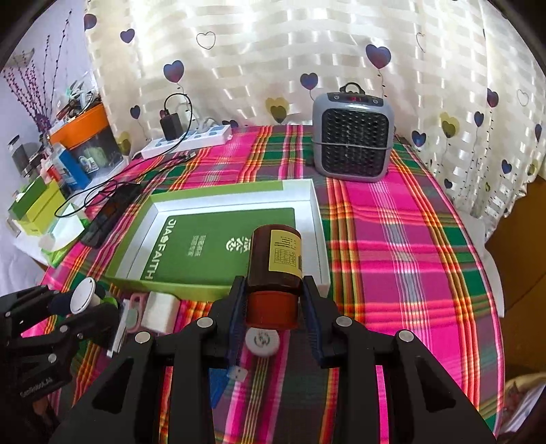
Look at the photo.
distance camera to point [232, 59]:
37.6 cm
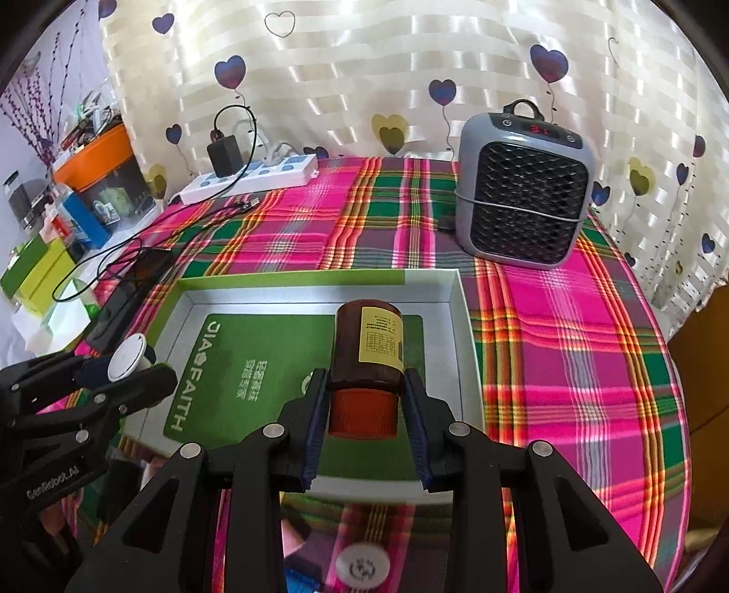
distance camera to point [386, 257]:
25.4 cm
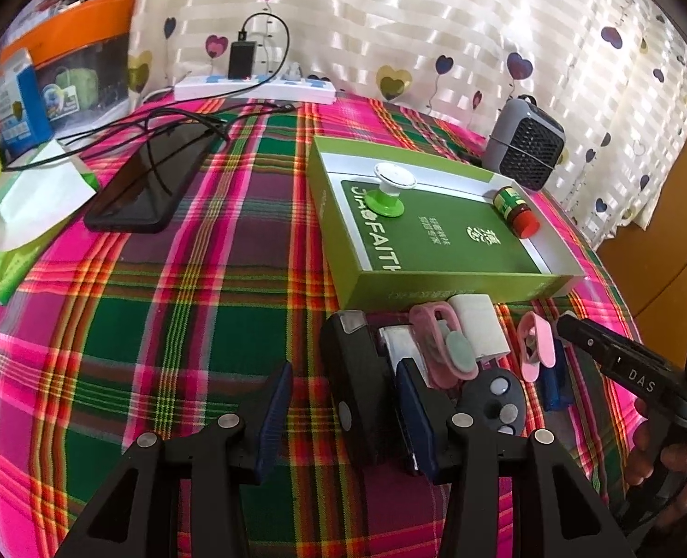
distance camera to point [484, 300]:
15.8 cm
